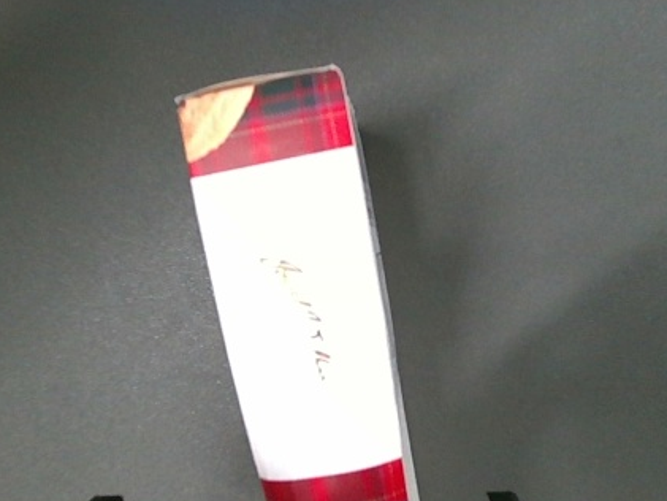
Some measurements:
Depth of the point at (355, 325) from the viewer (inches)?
5.5 in.

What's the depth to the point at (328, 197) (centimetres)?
13.9 cm.

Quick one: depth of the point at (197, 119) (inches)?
5.6 in.

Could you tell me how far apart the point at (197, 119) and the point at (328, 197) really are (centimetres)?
3.5 cm.

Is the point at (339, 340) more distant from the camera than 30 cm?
No.

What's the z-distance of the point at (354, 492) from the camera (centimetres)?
13.9 cm.

